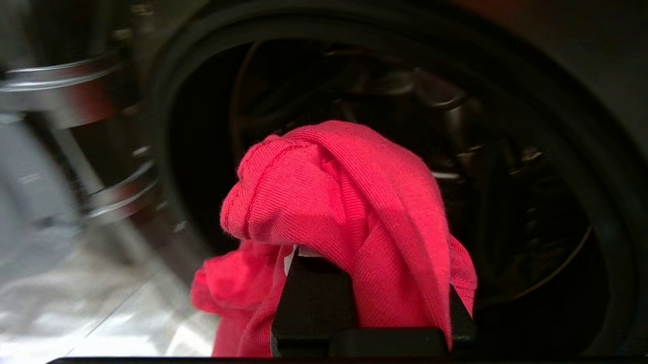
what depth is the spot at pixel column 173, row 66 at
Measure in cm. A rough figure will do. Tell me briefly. About 28 cm from the camera.
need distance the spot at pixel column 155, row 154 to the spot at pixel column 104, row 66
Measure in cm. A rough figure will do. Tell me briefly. Looks like 11 cm.
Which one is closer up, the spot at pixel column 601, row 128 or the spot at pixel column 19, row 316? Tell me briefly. The nearer one is the spot at pixel column 601, row 128.
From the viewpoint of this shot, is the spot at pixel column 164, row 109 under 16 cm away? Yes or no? no
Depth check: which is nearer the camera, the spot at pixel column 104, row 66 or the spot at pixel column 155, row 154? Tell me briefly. The spot at pixel column 104, row 66 is nearer.
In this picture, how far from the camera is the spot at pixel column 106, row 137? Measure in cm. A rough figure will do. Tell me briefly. The camera is 33 cm from the spot at pixel column 106, row 137.
